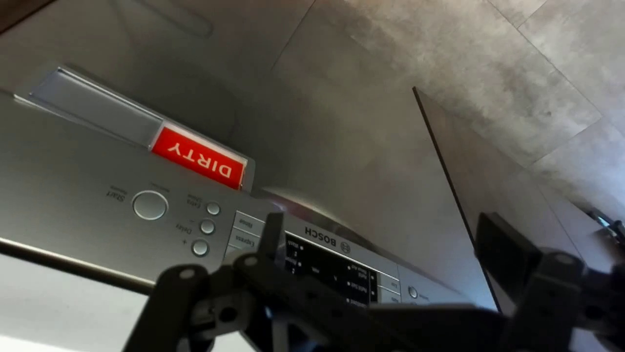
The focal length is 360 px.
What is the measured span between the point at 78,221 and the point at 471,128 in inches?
35.29

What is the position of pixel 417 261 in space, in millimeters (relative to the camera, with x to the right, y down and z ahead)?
(117, 94, 408)

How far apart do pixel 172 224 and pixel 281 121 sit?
214 millimetres

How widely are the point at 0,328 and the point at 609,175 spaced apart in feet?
4.706

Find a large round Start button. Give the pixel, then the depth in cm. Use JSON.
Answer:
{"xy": [151, 205], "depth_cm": 24.8}

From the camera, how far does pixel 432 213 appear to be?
1.647 feet

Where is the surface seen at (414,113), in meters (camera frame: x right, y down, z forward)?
(0.207, -0.134, 0.743)

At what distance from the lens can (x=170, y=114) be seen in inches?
12.87

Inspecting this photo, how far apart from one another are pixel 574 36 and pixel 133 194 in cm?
99.7

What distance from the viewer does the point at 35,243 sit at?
20.4 cm

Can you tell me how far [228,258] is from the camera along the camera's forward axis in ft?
0.848

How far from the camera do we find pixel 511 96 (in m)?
0.939

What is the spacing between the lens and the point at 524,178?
904 mm

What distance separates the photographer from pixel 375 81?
73.1cm

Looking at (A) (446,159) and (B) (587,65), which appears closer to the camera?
(A) (446,159)

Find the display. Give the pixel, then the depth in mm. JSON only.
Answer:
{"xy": [337, 268], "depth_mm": 315}

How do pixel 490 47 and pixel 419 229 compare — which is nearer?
pixel 419 229

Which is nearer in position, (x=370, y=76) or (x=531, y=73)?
(x=370, y=76)

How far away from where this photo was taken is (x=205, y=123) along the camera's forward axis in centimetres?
34.8

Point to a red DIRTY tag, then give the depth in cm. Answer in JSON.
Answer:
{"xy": [198, 156], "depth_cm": 30.8}
